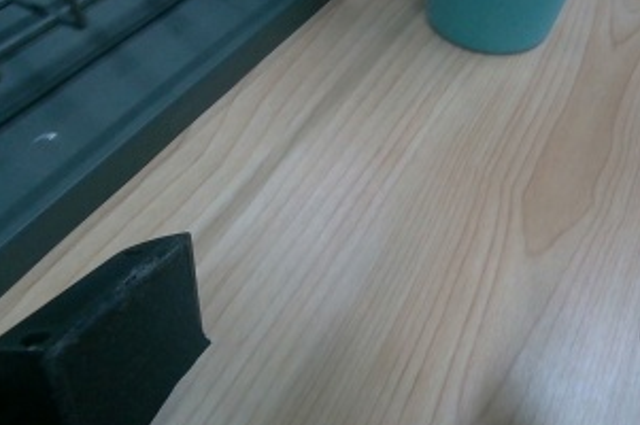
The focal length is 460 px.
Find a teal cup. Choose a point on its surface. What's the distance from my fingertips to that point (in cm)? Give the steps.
Where the fingertips would meet: pixel (417, 266), depth ≈ 11.4 cm
Teal cup: pixel (492, 18), depth ≈ 18.7 cm
Forward = object depth − fingertip depth = 18.7 − 11.4 = 7.3 cm
Right of the fingertips ≈ 3.7 cm
Down from the fingertips ≈ -9.7 cm
Distance = √(forward² + right² + down²) = √(7.3² + 3.7² + (-9.7)²) = 12.7 cm
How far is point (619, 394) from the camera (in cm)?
12.5
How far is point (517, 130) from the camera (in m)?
0.179
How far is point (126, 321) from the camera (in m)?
0.066
